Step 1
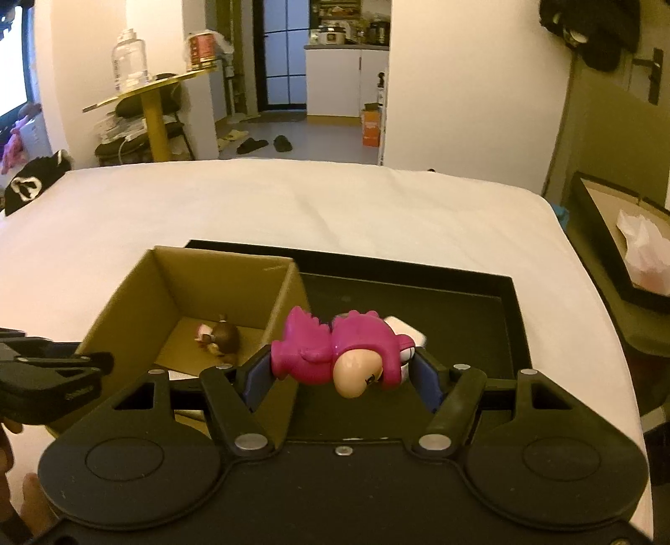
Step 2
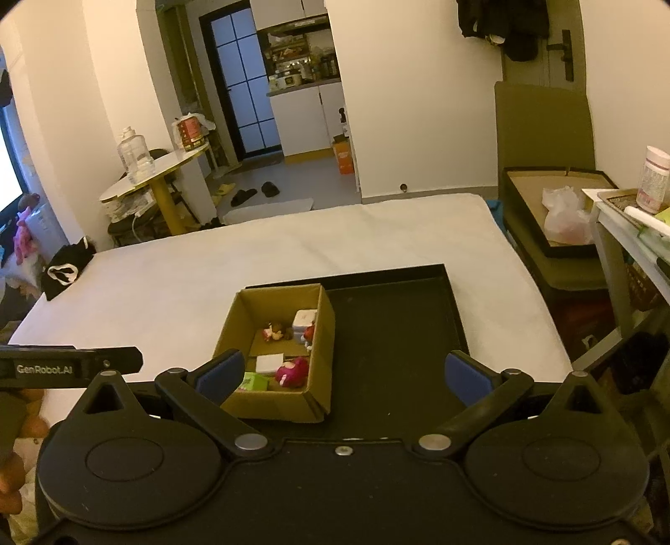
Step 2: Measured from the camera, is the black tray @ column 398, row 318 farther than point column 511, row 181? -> no
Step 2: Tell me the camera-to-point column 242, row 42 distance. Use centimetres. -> Approximately 248cm.
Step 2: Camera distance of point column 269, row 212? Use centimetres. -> It's 204cm away.
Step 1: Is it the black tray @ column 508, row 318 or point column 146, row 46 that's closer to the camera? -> The black tray @ column 508, row 318 sits closer.
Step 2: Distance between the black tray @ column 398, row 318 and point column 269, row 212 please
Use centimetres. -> Approximately 170cm.
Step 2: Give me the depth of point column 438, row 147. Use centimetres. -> Its depth is about 161cm.
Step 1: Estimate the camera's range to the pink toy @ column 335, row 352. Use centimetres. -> Approximately 12cm.
